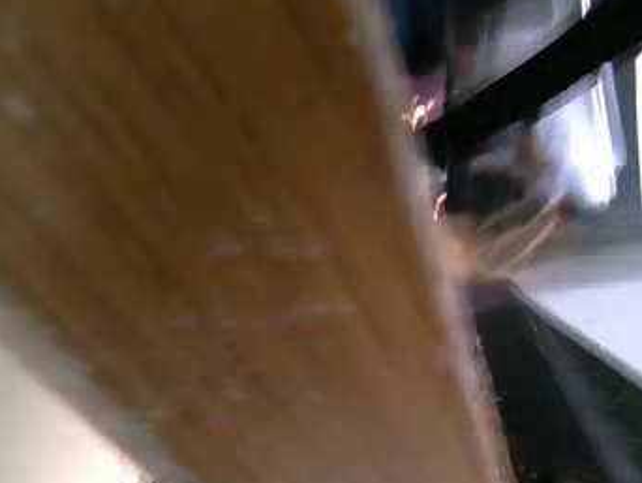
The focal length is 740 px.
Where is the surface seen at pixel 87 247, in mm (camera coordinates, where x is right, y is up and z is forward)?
(-14, 0, 44)

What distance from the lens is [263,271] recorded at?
4.9 centimetres

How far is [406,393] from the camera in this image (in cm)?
6.1

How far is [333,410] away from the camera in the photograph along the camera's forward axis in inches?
2.41

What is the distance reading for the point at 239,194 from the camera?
44 mm

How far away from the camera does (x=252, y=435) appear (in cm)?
6.2

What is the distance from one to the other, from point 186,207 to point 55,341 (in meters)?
0.014

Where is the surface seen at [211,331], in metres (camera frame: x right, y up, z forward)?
(-0.008, -0.006, 0.052)

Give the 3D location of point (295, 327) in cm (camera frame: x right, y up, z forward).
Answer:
(-0.2, -0.6, 5.3)

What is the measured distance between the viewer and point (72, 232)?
44mm

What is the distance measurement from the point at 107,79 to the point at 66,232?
1.0cm

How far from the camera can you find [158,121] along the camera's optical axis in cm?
4.0

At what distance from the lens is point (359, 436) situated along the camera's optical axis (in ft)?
0.215

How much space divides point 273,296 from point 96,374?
0.57 inches

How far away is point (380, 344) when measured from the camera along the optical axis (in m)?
0.056
